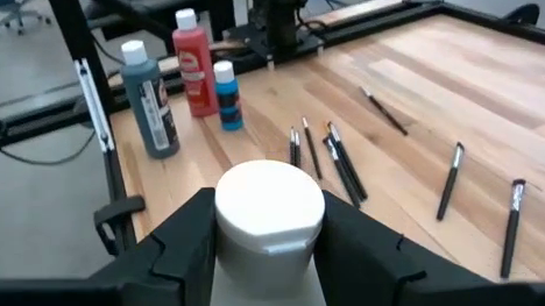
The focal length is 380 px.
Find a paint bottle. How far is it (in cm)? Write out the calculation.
Pixel: (141, 73)
Endpoints: (129, 40), (166, 156)
Apparent size = √((166 − 129)² + (156 − 40)²) = 122 px
Real size ≈ 16.2 cm
Distance = focal length × real size ÷ apparent size = 380 × 16.2 ÷ 122 = 50.5 cm
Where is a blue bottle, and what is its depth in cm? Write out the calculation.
Pixel: (226, 84)
Endpoints: (223, 60), (232, 129)
Apparent size = √((232 − 223)² + (129 − 60)²) = 70 px
Real size ≈ 10.3 cm
Distance = focal length × real size ÷ apparent size = 380 × 10.3 ÷ 70 = 55.9 cm
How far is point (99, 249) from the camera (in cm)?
151.3
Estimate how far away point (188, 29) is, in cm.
54.0
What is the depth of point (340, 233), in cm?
8.0
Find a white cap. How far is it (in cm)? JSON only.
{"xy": [185, 15], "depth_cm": 53.0}
